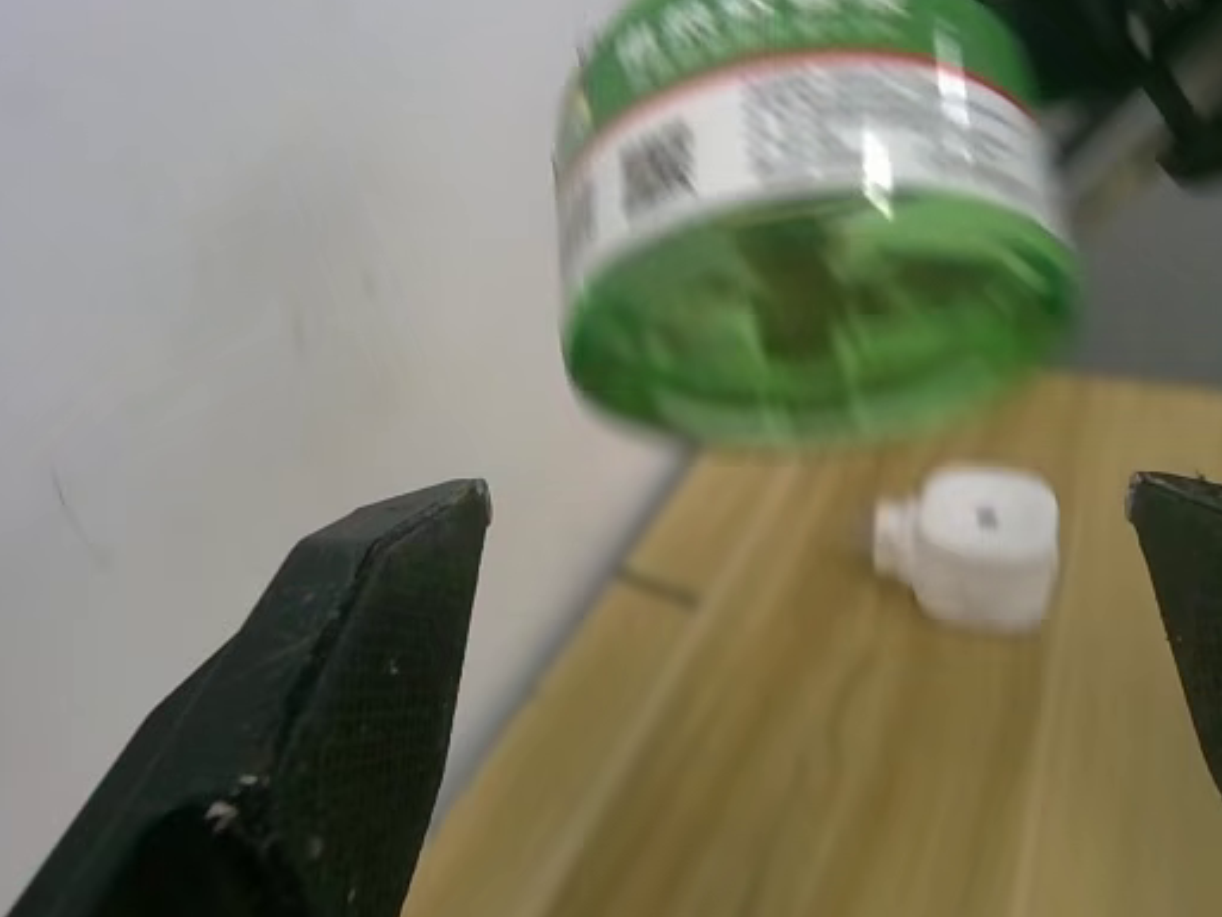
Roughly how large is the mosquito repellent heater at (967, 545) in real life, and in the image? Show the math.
True size ≈ 7.5 cm
Endpoints: (869, 534), (1058, 556)
Size in the image = √((1058 − 869)² + (556 − 534)²) = 190 px
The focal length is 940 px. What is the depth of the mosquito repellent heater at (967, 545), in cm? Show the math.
Distance = focal length × true size ÷ size in the image = 940 × 7.5 ÷ 190 = 37.1 cm
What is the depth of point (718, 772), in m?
0.335
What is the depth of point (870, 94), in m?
0.084
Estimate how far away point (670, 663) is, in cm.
38.4
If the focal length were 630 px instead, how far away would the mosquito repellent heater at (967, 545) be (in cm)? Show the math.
Distance = focal length × true size ÷ size in the image = 630 × 7.5 ÷ 190 = 24.9 cm
